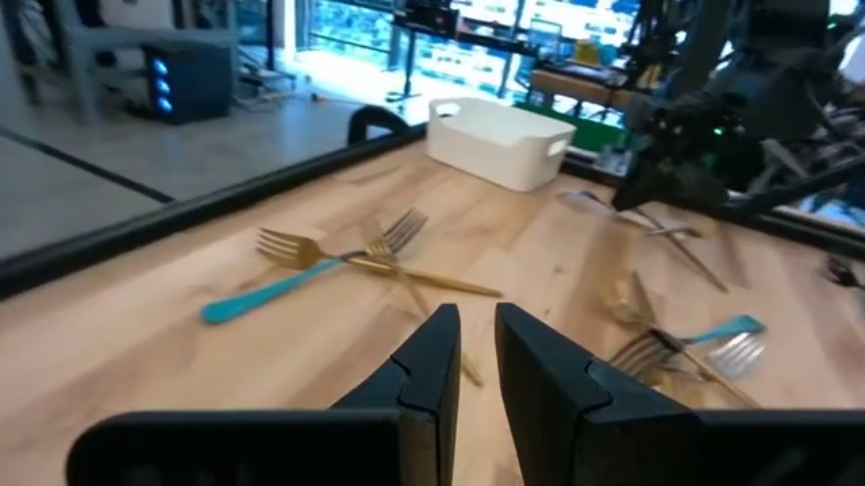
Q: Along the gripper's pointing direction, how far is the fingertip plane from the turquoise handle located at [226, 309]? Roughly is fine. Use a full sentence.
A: In the gripper's forward direction, the gap from the tips to the turquoise handle located at [226, 309] measures 179 millimeters.
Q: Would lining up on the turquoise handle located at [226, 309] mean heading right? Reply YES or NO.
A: NO
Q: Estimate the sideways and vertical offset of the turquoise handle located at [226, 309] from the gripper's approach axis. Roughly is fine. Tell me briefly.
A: Go 160 millimeters left and 92 millimeters down.
